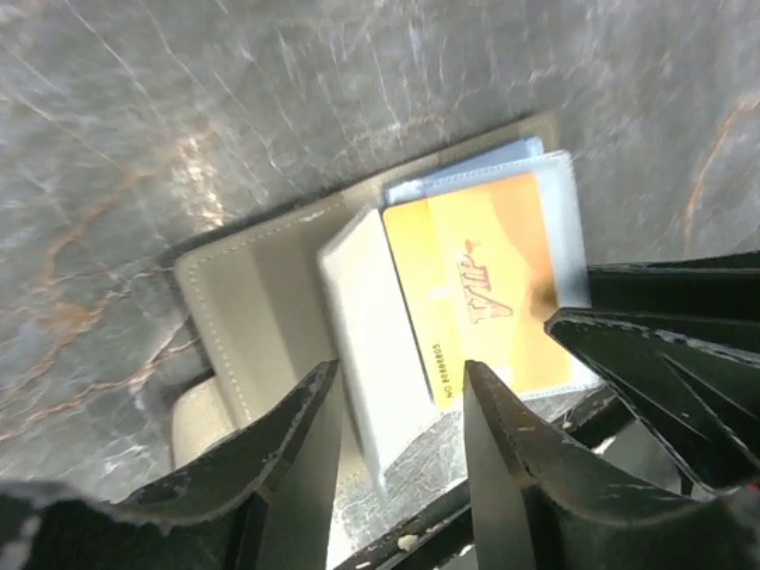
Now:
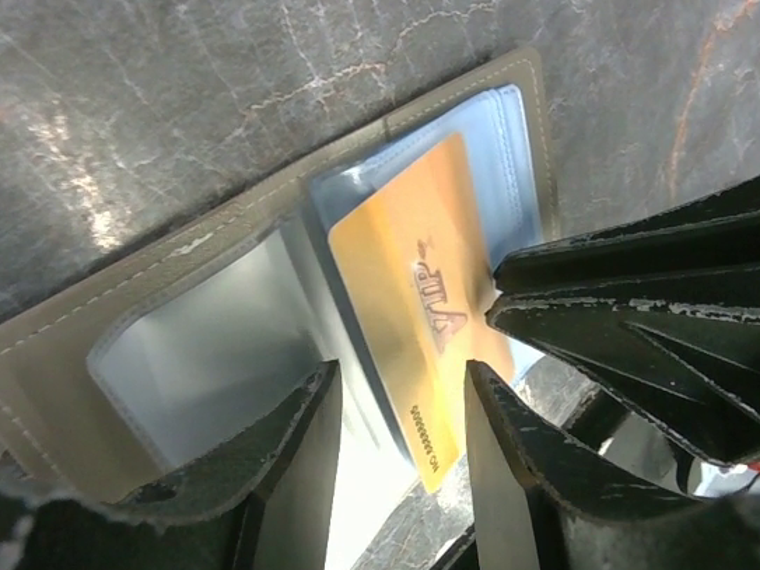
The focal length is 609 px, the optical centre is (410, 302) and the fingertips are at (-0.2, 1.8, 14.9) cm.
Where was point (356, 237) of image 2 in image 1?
[414, 228]
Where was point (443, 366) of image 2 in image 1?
[470, 330]
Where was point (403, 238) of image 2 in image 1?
[452, 235]
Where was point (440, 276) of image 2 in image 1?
[485, 270]
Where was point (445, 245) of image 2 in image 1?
[494, 249]
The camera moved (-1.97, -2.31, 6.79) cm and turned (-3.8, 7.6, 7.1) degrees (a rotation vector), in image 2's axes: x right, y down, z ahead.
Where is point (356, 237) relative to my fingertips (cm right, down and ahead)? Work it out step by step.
Same point in image 1: (414, 228)
Lens distortion: small
Corrected for the turn = (414, 228) rotated by (3.8, -7.6, -7.1) degrees = (321, 191)
Shift in y = 191 - 237 = -46 px
Pixels from centre = 191 - 302 = -111 px
Depth = (focal length * move down - pixels from centre * move ahead) / shift = (609 * (-2.31) - (-111) * 6.79) / (-46) = (-1406.79 - (-753.69)) / (-46) = -653.1 / (-46) = 14.2 cm
Right of the camera = (x - centre x) * depth / focal length = (356 - 410) * 14.2 / 609 = -1.3 cm
Down from the camera = (y - centre y) * depth / focal length = (237 - 302) * 14.2 / 609 = -1.5 cm
From the fingertips = (right, down, depth) - fingertips = (-1.3, -1.5, 14.2) - (-0.2, 1.8, 14.9) = (-1.1, -3.3, -0.7) cm
Between the fingers? no
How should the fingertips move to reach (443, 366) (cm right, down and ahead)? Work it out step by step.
Same point in image 1: (470, 330)
Lens distortion: small
Corrected for the turn = (470, 330) rotated by (3.8, -7.6, -7.1) degrees = (390, 287)
Shift in y = 287 - 366 = -79 px
Pixels from centre = 287 - 302 = -15 px
Depth = (focal length * move down - pixels from centre * move ahead) / shift = (609 * (-2.31) - (-15) * 6.79) / (-79) = (-1406.79 - (-101.85)) / (-79) = -1304.94 / (-79) = 16.5 cm
Right of the camera = (x - centre x) * depth / focal length = (443 - 410) * 16.5 / 609 = 0.9 cm
Down from the camera = (y - centre y) * depth / focal length = (366 - 302) * 16.5 / 609 = 1.7 cm
From the fingertips = (right, down, depth) - fingertips = (0.9, 1.7, 16.5) - (-0.2, 1.8, 14.9) = (1.1, -0.1, 1.6) cm
Between the fingers? maybe
